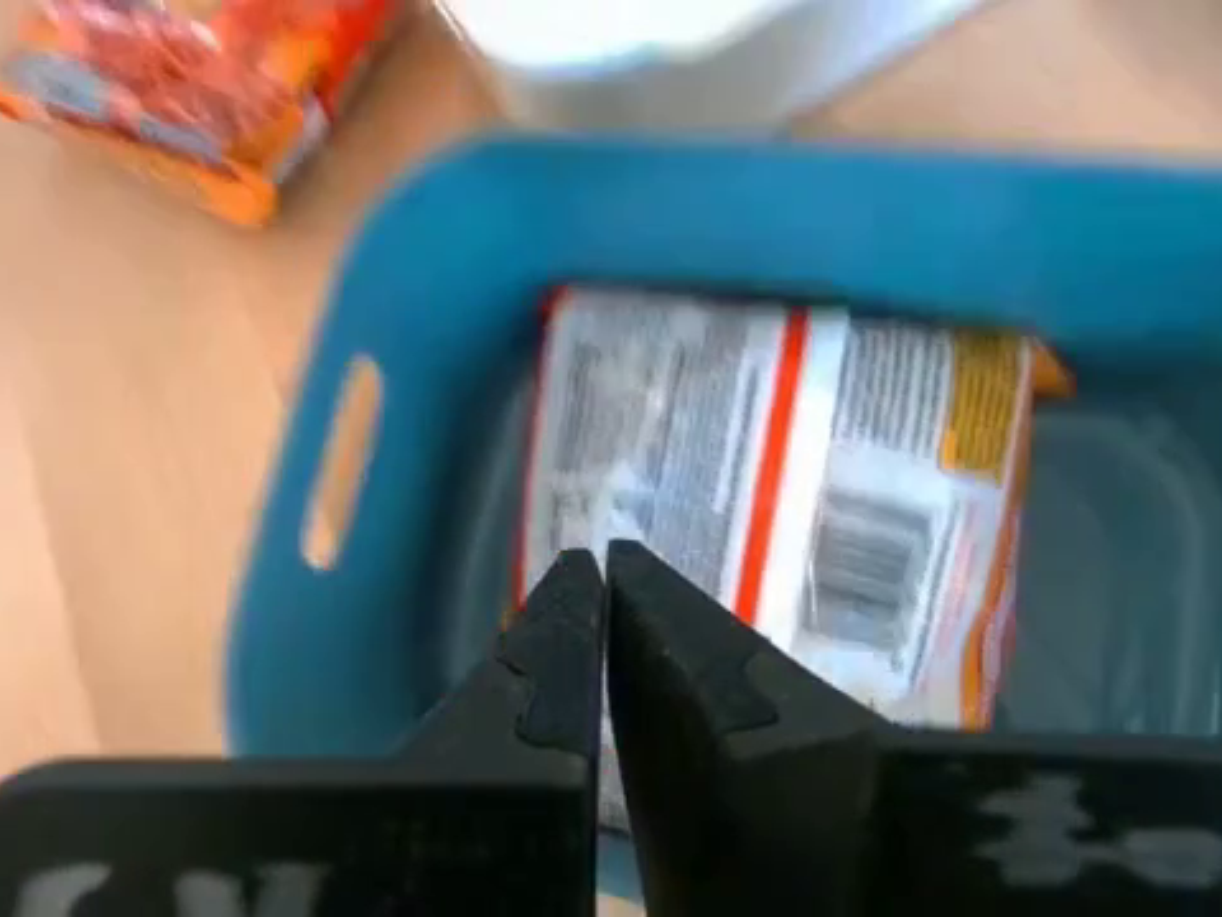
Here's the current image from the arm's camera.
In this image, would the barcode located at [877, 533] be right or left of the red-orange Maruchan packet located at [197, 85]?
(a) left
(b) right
(b) right
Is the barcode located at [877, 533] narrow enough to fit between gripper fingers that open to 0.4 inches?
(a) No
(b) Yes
(a) No
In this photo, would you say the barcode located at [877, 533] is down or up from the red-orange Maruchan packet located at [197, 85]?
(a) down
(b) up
(a) down
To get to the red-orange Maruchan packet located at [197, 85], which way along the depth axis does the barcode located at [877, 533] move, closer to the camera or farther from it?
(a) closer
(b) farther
(b) farther
